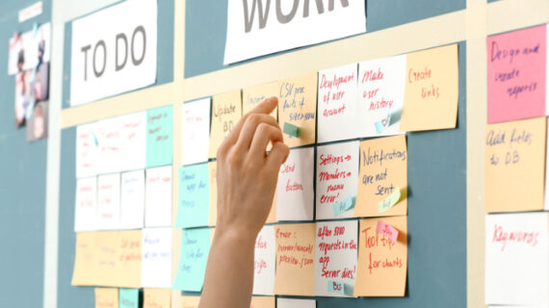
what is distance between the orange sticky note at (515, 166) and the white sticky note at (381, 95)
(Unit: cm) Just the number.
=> 16.1
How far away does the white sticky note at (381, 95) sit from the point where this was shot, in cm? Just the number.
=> 112.8
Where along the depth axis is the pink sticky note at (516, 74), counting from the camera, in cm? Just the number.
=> 104.0
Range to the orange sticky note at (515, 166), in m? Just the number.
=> 1.028
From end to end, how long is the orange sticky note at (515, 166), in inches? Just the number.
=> 3.1
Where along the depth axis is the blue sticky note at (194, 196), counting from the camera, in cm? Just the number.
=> 129.7
